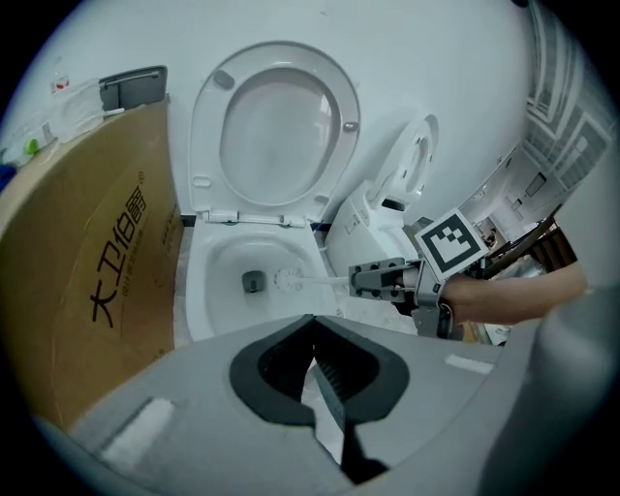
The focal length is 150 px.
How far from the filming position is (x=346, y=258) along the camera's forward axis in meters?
0.822

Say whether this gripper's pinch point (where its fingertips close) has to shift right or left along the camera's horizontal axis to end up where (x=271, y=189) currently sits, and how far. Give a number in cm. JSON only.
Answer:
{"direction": "left", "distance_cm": 10.6}

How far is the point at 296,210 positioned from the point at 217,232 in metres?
0.224

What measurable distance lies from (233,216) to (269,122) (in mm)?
234

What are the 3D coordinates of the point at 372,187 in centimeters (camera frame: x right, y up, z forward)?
(29.7, 28.6, 65.5)

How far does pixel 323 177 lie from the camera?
348 millimetres

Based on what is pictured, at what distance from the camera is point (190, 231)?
66.8cm

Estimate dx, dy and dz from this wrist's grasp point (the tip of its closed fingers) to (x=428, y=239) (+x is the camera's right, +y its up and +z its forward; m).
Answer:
(0.129, 0.061, 0.034)

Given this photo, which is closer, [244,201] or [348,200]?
[244,201]

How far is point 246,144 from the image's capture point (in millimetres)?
243

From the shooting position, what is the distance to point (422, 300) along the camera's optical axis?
0.141 meters

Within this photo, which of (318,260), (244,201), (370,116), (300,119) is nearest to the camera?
(300,119)

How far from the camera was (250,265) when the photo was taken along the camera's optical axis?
484 mm

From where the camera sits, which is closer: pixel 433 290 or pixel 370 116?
pixel 433 290

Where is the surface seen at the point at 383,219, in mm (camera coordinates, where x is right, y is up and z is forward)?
(365, 136, 696)

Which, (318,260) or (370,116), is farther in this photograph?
(370,116)

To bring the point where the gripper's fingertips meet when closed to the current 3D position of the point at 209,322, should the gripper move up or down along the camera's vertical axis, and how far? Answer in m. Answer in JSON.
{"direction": "down", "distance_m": 0.095}

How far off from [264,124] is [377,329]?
0.346 m

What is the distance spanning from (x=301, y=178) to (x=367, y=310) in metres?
0.868

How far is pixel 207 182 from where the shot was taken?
0.256 m

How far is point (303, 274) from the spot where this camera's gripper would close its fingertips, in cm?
34.1

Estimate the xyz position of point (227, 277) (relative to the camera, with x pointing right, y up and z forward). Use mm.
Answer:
(-257, -96, 406)

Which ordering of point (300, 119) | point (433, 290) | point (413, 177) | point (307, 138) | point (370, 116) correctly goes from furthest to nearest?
point (413, 177) > point (370, 116) > point (307, 138) > point (300, 119) > point (433, 290)

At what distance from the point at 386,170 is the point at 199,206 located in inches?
27.70

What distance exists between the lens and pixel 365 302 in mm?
887

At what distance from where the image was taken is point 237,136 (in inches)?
8.79

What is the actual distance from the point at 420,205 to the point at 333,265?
3.802 feet
